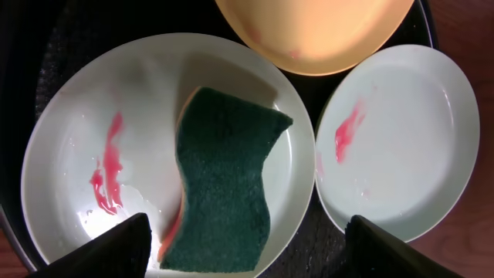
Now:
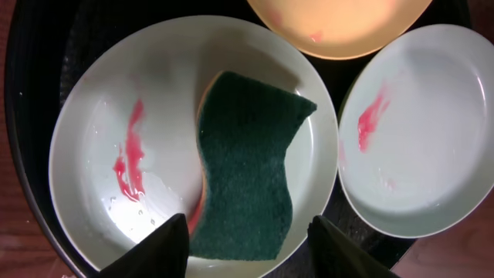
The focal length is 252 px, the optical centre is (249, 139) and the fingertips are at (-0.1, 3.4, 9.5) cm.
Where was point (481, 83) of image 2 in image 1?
[447, 99]
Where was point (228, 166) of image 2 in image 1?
[206, 179]
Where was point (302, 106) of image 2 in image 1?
[278, 121]
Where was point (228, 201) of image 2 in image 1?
[206, 213]
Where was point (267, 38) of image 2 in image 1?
[246, 55]
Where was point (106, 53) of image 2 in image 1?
[85, 67]
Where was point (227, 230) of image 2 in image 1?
[204, 242]
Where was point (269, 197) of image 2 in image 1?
[247, 208]
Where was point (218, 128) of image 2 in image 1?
[195, 142]
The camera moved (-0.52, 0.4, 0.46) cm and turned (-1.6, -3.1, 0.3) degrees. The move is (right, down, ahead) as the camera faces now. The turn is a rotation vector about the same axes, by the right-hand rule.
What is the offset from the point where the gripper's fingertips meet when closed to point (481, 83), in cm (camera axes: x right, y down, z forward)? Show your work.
Match in image 1: (447, 99)
Lens distortion: small
With the camera's turn undone = (447, 99) rotated by (1.6, 3.1, -0.3) degrees = (471, 89)
Shift in x = 471 - 481 = -10 px
Pixels from centre = 471 - 249 = 222 px
Depth = (focal length * move right - pixels from centre * move ahead) / shift = (252 * (-0.52) - 222 * 0.46) / (-10) = (-131.04 - 102.12) / (-10) = -233.16 / (-10) = 23.3 cm
Right of the camera ≈ 21.8 cm
Down from the camera ≈ -5.2 cm
From the fingertips = (right, down, depth) - fingertips = (21.8, -5.2, 23.3) - (-0.1, 3.4, 9.5) = (21.9, -8.6, 13.8) cm
If I closed now, would that point be between the fingertips? no
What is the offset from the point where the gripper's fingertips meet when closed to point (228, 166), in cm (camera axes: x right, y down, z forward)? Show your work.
Match in image 1: (206, 179)
Lens distortion: small
With the camera's turn undone = (206, 179) rotated by (1.6, 3.1, -0.3) degrees = (220, 172)
Shift in x = 220 - 228 = -8 px, too small to triangulate
Estimated depth ≈ 15.3 cm
Right of the camera = (x - centre x) * depth / focal length = (228 - 249) * 15.3 / 252 = -1.3 cm
Down from the camera = (y - centre y) * depth / focal length = (166 - 139) * 15.3 / 252 = 1.6 cm
From the fingertips = (right, down, depth) - fingertips = (-1.3, 1.6, 15.3) - (-0.1, 3.4, 9.5) = (-1.2, -1.8, 5.8) cm
If I closed now, would that point be between the fingertips? no
